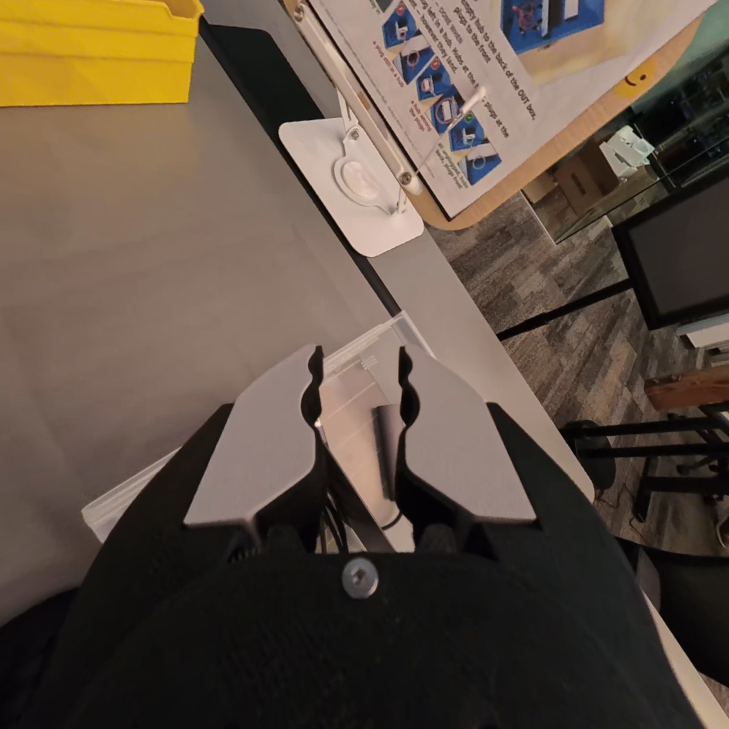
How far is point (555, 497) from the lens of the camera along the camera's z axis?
6.7 cm

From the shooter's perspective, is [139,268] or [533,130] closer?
[533,130]

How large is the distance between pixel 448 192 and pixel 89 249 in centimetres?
35.0

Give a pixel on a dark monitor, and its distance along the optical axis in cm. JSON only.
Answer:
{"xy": [678, 260], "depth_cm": 59.7}

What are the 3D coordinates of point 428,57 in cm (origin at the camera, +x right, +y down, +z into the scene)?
(5.9, -28.3, 28.2)

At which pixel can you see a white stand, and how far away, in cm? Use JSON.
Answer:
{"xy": [355, 185], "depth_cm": 46.0}

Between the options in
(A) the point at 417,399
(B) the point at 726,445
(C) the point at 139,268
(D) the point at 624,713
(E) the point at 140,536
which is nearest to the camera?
(D) the point at 624,713

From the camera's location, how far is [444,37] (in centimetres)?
27.2

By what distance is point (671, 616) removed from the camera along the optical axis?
0.841 metres

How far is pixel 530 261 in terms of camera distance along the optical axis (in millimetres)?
2112

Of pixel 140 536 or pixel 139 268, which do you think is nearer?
pixel 140 536

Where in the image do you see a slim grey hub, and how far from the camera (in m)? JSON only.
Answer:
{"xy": [384, 445], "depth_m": 0.366}

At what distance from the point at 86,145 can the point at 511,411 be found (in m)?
0.636

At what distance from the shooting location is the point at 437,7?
0.876 feet

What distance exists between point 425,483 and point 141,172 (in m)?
0.430

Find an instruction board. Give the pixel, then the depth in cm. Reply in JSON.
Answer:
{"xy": [473, 79], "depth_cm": 27.4}

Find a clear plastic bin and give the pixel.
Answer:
[380,331]

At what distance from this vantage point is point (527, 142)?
27.3 cm

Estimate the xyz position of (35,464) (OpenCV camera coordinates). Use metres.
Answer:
(-0.249, 0.076, 0.232)

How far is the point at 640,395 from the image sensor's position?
232.5cm

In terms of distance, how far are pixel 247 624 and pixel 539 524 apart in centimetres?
5.6

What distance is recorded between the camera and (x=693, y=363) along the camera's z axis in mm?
3074
